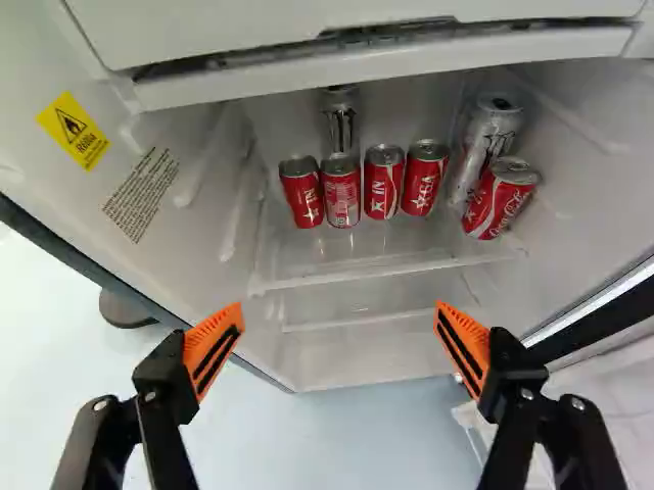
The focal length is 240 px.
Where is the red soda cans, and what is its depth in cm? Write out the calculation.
Pixel: (383, 181)
Edges: (384, 144), (384, 218)
Apparent size = 218 − 144 = 74 px
Physical size ≈ 11.0 cm
Distance from the camera = focal length × physical size ÷ apparent size = 240 × 11.0 ÷ 74 = 35.7 cm
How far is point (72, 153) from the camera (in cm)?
12.6
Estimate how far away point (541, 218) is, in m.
0.31
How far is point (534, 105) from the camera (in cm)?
29.2
